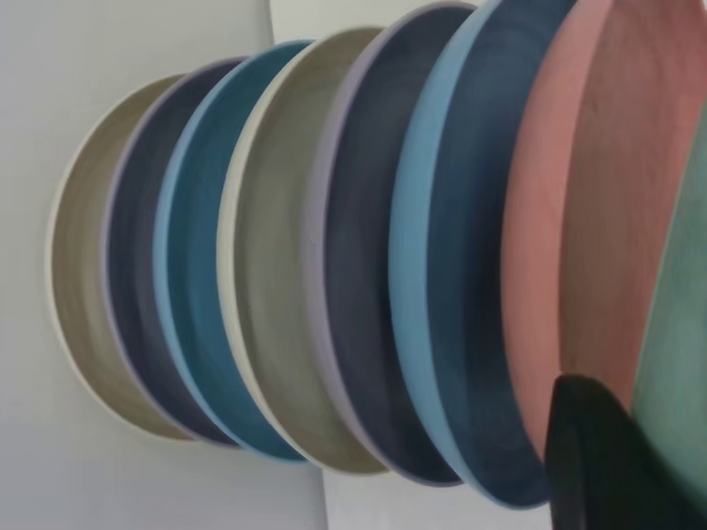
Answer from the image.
### How much distance separates the camera from the spot at (x=285, y=19) (cm)? Leave out the unit.
44.8

### How much distance separates the camera from the spot at (x=397, y=493) (cm)? Leave out the unit.
43.9

### what is distance between the spot at (x=132, y=49) and the spot at (x=397, y=493)
Use cm. Leave out the unit.
31.5

